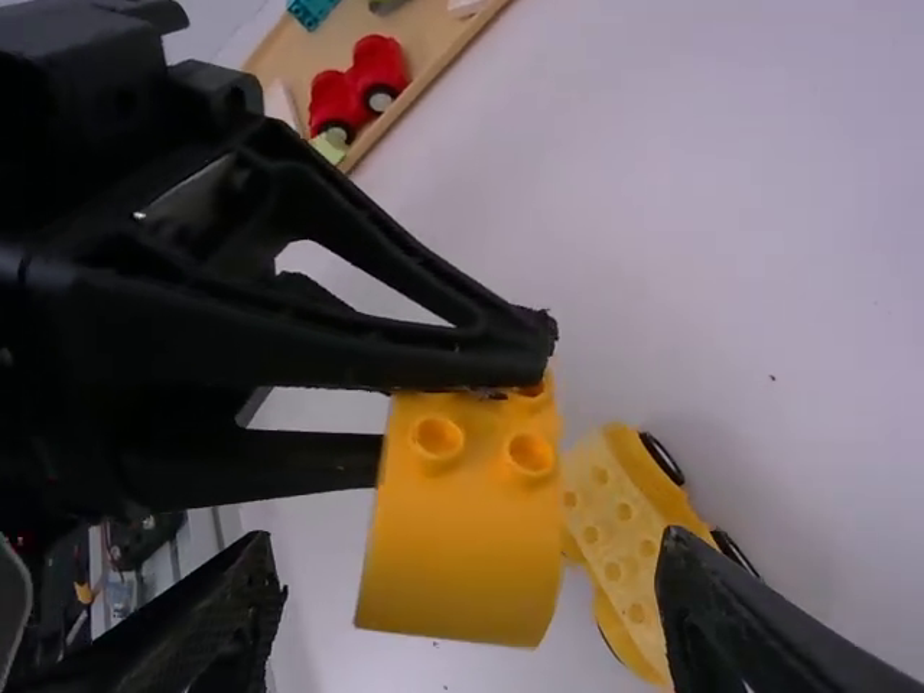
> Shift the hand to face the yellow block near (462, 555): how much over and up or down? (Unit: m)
Left: 0.001 m, up: 0.005 m.
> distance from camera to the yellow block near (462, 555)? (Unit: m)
0.090 m.
